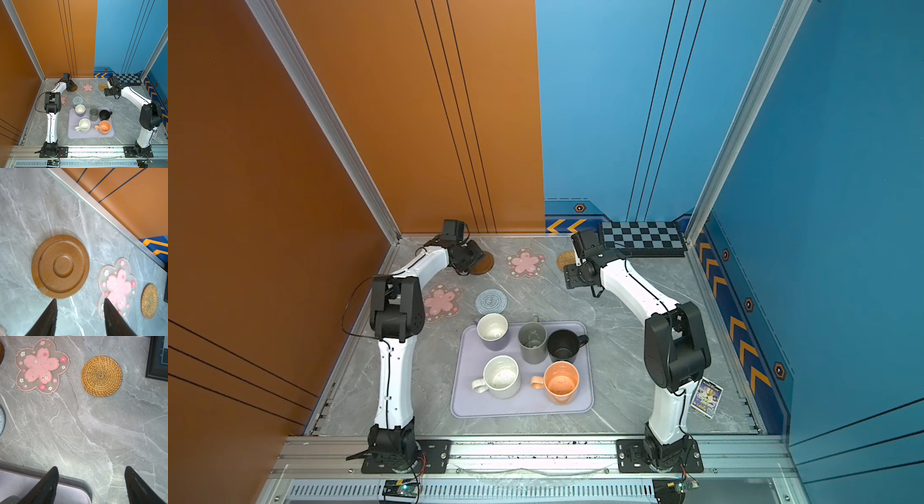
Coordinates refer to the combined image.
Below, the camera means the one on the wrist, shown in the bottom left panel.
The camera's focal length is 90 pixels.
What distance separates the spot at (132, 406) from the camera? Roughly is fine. The spot at (132, 406) sits about 228mm away.
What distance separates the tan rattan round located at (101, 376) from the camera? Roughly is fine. The tan rattan round located at (101, 376) sits about 240mm away.
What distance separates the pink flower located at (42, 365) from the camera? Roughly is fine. The pink flower located at (42, 365) sits about 267mm away.
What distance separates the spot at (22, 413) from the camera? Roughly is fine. The spot at (22, 413) sits about 260mm away.
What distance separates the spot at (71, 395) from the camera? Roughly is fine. The spot at (71, 395) sits about 250mm away.
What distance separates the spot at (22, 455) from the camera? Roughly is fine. The spot at (22, 455) sits about 248mm away.
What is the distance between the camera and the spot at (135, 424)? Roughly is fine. The depth is 223mm.
